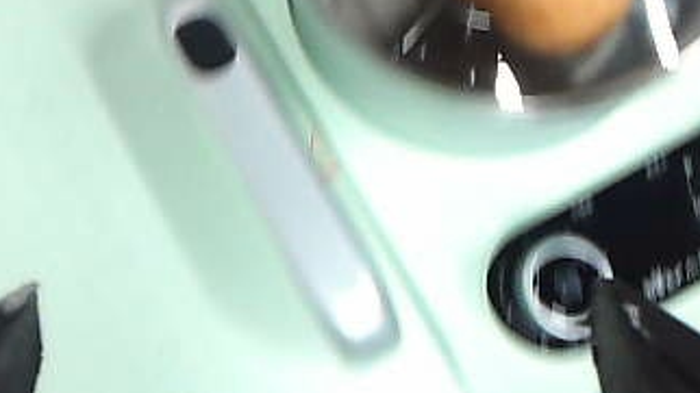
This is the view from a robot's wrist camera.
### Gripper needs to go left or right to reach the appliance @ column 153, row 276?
Left.

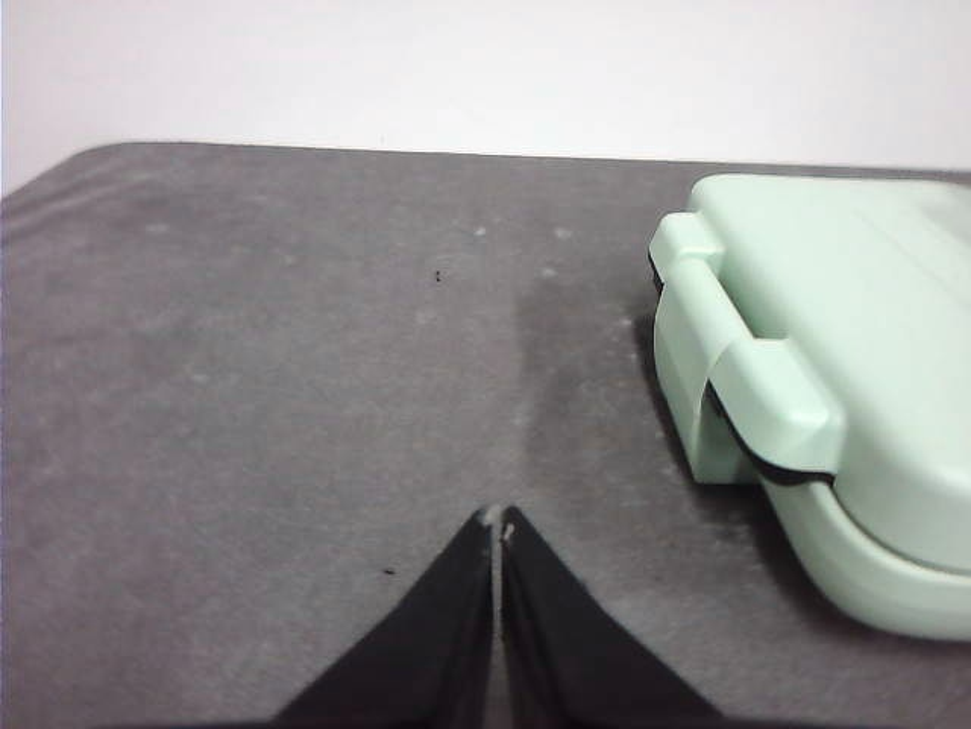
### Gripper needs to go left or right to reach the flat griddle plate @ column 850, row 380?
Right.

